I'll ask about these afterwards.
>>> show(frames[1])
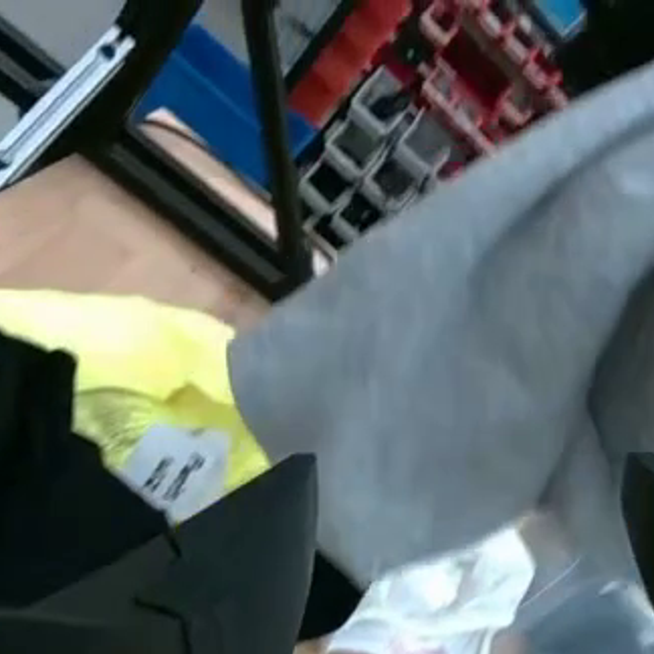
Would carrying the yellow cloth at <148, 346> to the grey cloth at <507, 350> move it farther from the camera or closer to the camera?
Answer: closer
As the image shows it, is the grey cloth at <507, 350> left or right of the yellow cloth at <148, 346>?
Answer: right
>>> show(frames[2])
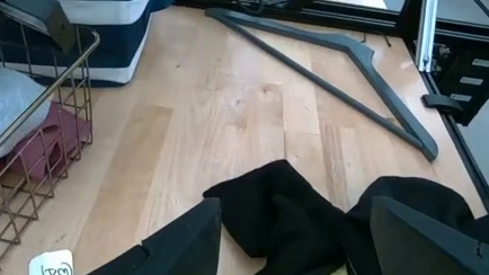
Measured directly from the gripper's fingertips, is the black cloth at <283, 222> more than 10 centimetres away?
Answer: yep
